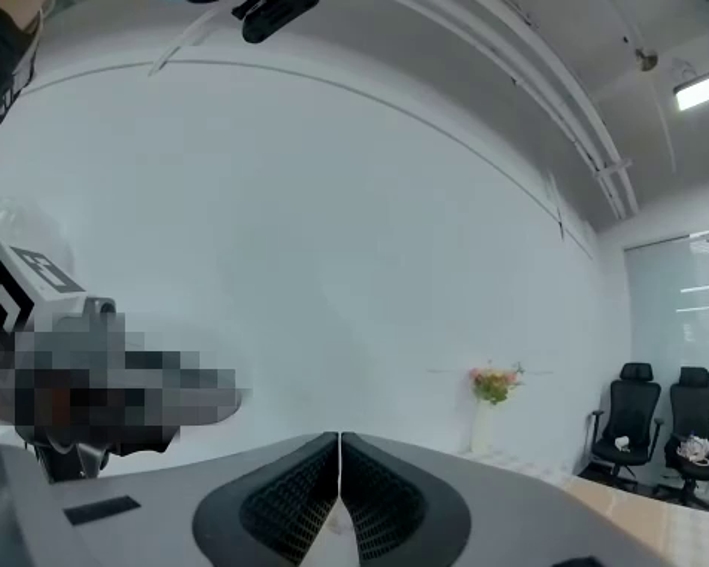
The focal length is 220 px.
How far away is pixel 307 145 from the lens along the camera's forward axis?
70.4cm

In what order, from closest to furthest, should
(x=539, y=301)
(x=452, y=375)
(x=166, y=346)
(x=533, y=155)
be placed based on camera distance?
1. (x=166, y=346)
2. (x=452, y=375)
3. (x=539, y=301)
4. (x=533, y=155)

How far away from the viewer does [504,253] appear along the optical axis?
971mm

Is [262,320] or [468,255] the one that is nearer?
[262,320]

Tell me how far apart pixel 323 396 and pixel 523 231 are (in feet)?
4.314

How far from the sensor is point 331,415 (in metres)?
0.541

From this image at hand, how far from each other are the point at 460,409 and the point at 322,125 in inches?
45.32

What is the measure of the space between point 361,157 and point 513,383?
0.950 meters

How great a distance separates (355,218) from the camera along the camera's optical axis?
2.307ft

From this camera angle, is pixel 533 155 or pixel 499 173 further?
pixel 533 155

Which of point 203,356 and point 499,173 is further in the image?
point 499,173

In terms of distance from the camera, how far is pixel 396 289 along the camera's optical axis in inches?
27.62

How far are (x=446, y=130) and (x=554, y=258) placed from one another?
1060 millimetres

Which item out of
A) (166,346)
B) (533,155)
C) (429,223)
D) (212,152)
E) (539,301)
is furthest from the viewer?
(533,155)

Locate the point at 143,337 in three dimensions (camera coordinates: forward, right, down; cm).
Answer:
(42.0, -52.1, 11.3)

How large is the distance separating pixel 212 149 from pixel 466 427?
1299mm

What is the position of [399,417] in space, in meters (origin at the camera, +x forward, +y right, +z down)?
(0.611, 0.144, 0.411)

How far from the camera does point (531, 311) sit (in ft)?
3.219

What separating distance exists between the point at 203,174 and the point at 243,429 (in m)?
0.711

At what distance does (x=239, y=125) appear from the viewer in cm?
63.4

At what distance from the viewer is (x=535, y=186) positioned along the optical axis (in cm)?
130.6

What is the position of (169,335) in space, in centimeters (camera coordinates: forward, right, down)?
(44.6, -45.5, 11.3)

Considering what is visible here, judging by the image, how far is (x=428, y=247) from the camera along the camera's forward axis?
78.8cm
